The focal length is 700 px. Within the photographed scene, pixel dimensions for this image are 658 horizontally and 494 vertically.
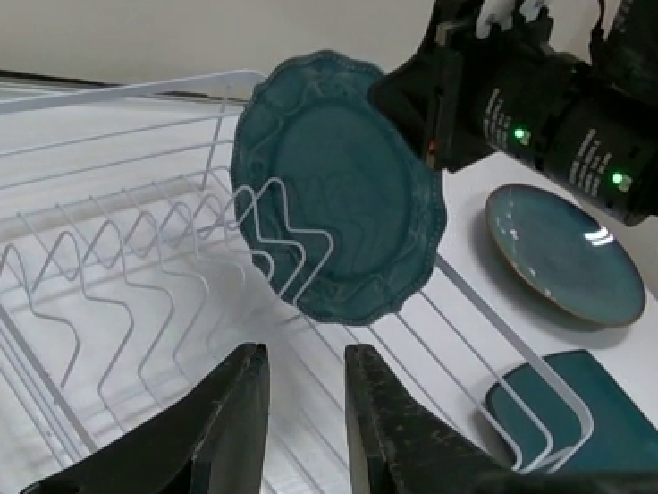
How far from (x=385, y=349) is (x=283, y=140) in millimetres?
209

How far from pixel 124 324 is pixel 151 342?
0.078ft

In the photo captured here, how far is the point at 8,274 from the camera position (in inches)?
19.82

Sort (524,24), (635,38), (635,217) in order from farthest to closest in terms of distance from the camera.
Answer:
1. (524,24)
2. (635,217)
3. (635,38)

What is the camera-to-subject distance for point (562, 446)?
23.05 inches

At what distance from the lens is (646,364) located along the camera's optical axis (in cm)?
75.9

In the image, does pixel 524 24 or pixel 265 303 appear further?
pixel 265 303

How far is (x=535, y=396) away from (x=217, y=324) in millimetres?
288

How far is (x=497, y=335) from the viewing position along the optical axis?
68.5 centimetres

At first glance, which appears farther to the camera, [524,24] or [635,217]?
[524,24]

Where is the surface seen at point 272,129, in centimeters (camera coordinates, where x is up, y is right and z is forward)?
(8.5, -4.1, 51.7)

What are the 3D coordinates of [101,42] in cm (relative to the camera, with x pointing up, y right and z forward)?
(19.6, -21.9, 68.0)

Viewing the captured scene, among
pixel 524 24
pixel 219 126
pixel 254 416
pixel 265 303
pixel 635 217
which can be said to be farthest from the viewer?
pixel 219 126

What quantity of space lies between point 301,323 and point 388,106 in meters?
0.217

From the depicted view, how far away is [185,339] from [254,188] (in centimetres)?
12.6

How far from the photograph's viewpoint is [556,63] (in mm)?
350

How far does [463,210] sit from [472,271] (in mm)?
103

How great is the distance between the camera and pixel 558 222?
33.74 inches

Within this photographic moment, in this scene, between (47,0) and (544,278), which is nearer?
(47,0)

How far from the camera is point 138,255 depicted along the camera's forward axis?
0.564 m

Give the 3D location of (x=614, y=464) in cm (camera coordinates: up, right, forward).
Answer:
(-19.1, 25.1, 60.3)

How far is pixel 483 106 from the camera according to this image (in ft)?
1.227

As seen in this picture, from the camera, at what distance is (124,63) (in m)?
0.709
